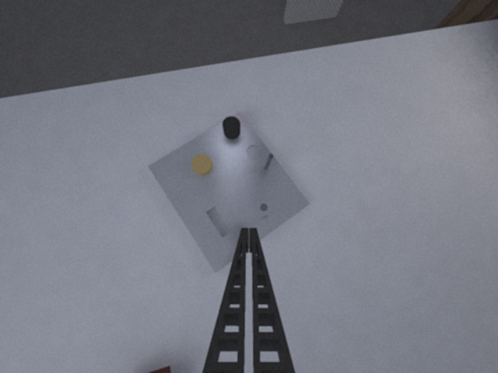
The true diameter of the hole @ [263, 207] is 1.2 cm.
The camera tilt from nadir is 13°.
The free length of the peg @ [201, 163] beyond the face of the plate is 1.1 cm.
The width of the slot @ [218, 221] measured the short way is 1.6 cm.
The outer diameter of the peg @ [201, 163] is 3.2 cm.
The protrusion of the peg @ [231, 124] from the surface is 2.4 cm.
